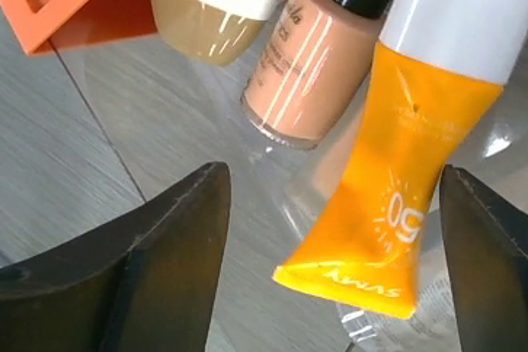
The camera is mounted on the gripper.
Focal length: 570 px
**Question:** How far must the arm move sideways so the gripper is aligned with the foundation bottle seen at (316, 60)? A rough figure will do. Tell me briefly.
**Answer:** 6 millimetres to the left, roughly.

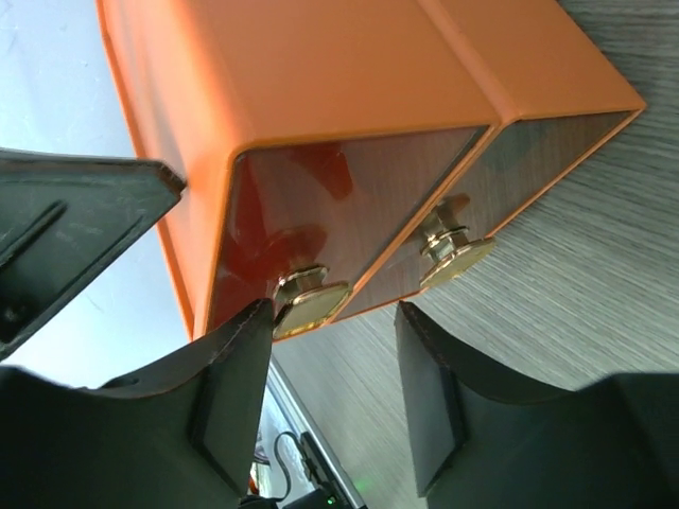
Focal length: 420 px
**Question:** How far must the arm move sideways so the gripper is aligned with the small gold knob seen at (305, 301)? A rough figure will do. Tell me briefly.
**Answer:** 10 millimetres to the left, roughly.

